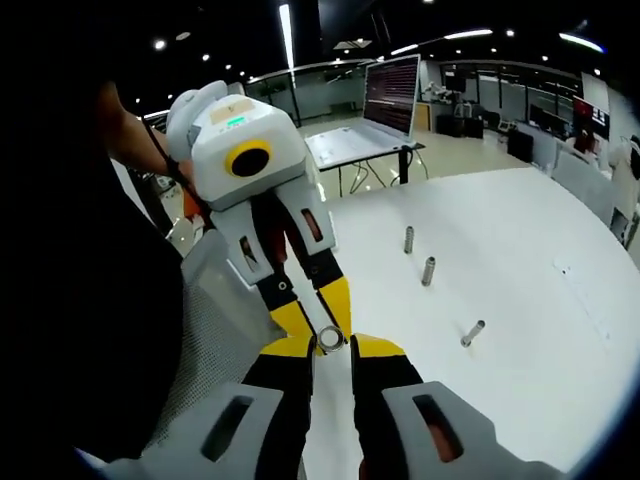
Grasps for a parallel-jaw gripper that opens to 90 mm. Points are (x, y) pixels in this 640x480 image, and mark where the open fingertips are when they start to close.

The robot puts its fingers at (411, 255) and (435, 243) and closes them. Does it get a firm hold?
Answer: No

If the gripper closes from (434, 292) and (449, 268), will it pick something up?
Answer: No

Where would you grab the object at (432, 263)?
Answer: [[417, 270], [438, 275]]

